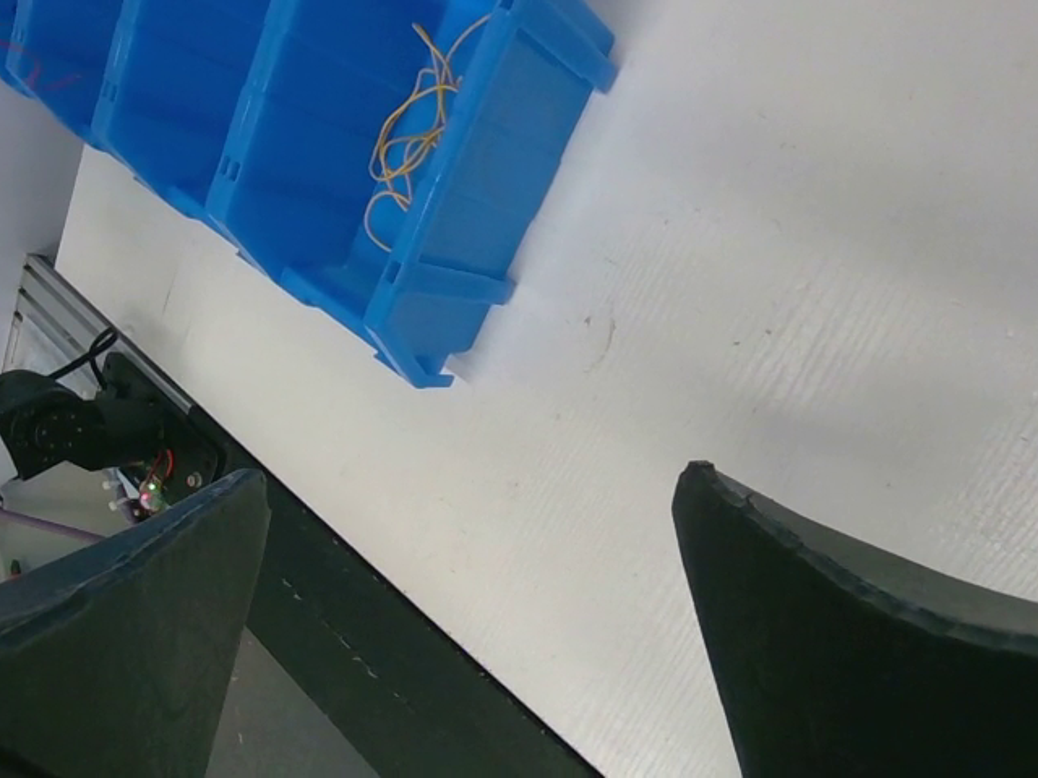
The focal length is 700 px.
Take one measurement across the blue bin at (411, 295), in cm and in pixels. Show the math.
Real size ≈ 18.2 cm
Edge pixels: (250, 74), (535, 210)
Size in pixels = √((535 - 250)² + (210 - 74)²) = 316 px
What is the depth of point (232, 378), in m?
0.595
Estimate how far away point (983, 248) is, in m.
0.307
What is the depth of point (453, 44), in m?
0.453
